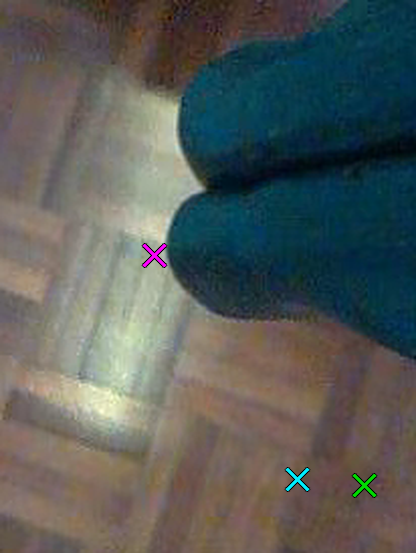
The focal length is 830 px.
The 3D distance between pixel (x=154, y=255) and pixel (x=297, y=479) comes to 207 mm.
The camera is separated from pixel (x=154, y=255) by 649 mm.
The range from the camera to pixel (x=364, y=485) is 633 mm.
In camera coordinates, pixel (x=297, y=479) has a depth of 634 mm.
